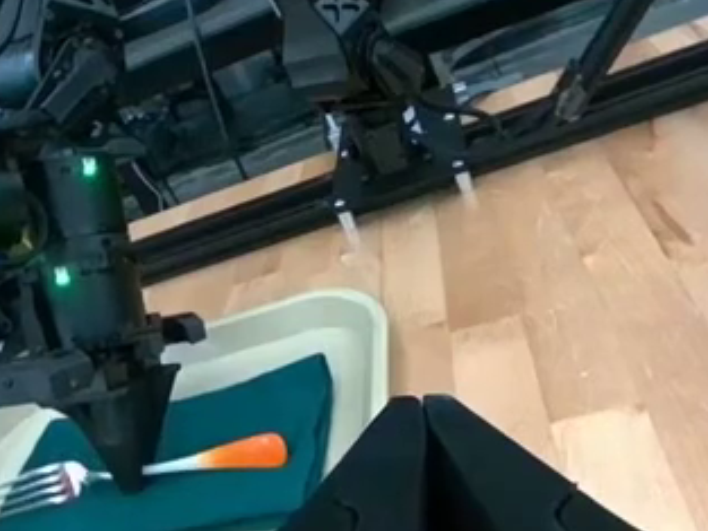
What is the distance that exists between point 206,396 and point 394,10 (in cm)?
59.6

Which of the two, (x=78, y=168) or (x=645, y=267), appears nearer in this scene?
(x=78, y=168)

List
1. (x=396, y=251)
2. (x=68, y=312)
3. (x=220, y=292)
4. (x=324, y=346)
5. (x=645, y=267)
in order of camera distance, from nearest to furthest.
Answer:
(x=68, y=312), (x=645, y=267), (x=324, y=346), (x=396, y=251), (x=220, y=292)

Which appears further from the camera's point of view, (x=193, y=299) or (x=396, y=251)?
(x=193, y=299)

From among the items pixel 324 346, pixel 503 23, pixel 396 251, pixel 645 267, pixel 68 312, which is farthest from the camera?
pixel 503 23

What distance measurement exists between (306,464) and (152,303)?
0.331 meters

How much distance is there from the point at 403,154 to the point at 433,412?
562mm

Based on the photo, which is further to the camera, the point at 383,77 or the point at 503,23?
the point at 503,23

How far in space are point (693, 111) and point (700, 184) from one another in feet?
0.381

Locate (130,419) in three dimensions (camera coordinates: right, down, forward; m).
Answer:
(-0.133, 0.091, 0.425)

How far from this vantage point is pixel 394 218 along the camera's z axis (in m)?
0.641

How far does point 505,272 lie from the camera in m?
0.509

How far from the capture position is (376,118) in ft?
2.076

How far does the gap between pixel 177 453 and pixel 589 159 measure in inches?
15.39

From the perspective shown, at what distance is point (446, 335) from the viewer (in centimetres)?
47.5

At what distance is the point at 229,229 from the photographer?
71.8cm

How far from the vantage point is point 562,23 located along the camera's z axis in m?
0.905

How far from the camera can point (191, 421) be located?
0.482 metres

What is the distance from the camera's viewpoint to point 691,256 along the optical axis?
0.453 meters

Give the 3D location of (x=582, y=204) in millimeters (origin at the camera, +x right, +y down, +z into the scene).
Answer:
(167, -44, 545)

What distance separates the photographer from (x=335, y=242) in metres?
0.644

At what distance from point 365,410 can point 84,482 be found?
7.60 inches

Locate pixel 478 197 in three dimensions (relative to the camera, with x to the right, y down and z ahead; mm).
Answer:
(102, -56, 615)
